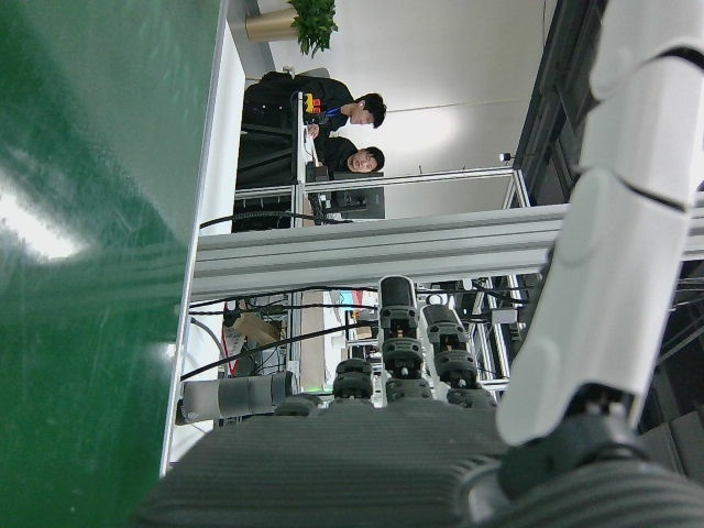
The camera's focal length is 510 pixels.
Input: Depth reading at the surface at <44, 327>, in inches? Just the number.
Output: 7.1
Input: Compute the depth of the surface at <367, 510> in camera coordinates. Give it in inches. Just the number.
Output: 3.3
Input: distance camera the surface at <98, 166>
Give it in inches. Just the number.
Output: 8.8
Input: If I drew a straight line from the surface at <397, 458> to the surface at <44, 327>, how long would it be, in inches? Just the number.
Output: 5.8
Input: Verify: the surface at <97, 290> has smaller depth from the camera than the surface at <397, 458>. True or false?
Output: false
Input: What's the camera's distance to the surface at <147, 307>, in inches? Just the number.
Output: 10.5
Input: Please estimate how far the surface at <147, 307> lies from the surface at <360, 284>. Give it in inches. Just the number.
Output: 9.9
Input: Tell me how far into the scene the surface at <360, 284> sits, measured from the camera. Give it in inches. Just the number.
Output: 19.3
